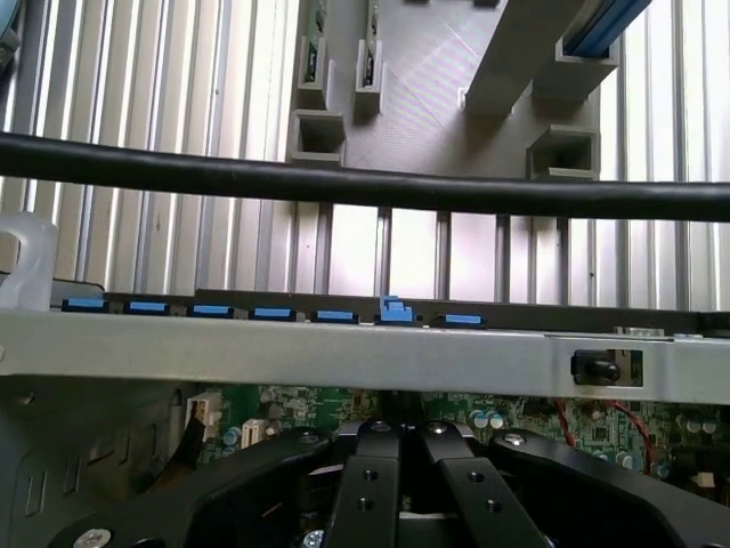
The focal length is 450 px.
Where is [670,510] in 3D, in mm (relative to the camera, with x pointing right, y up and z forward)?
(53, -40, 77)

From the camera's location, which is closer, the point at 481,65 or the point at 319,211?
the point at 481,65

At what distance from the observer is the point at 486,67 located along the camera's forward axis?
0.251m

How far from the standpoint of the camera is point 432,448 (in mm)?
105

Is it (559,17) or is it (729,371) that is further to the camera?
(559,17)

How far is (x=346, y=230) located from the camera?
0.297m

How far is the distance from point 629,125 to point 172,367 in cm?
32.8

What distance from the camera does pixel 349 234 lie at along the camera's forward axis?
29.7cm

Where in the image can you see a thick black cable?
(343, 182)

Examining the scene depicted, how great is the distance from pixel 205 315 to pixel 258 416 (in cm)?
15.0

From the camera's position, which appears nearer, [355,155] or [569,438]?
[569,438]

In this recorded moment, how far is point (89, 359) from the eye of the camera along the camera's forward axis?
0.392ft

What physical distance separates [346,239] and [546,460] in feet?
0.708

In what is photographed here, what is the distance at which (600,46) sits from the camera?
0.256 meters

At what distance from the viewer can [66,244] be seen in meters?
0.293

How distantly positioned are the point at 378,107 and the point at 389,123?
13mm

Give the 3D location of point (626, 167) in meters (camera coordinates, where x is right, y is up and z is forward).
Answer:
(0.180, 0.077, 0.304)

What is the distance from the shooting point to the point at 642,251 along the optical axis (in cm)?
29.8
